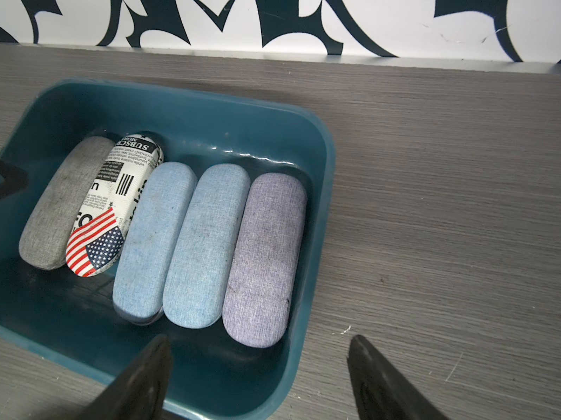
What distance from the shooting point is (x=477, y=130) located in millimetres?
290

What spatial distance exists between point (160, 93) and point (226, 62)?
15.8cm

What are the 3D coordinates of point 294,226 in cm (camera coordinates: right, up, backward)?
(1.2, -1.5, -22.2)

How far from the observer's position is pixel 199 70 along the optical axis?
1.169 feet

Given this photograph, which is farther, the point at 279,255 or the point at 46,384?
the point at 46,384

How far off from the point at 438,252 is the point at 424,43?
258 mm

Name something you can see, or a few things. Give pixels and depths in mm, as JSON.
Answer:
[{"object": "dark teal storage box", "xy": [318, 153], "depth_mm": 227}]

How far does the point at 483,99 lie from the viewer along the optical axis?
0.993 ft

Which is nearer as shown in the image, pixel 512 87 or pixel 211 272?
pixel 211 272

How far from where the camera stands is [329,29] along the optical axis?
32.7cm

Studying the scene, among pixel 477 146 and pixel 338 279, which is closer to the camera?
pixel 338 279

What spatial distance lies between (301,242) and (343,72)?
0.779 feet

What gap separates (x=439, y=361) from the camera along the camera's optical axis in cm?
22.1

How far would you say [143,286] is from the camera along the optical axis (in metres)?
0.215

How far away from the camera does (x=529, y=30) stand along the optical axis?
0.301 metres

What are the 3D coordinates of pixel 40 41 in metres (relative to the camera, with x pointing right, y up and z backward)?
(-0.450, 0.295, -0.410)

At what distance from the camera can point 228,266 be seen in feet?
0.700

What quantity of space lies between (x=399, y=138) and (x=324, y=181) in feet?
0.502
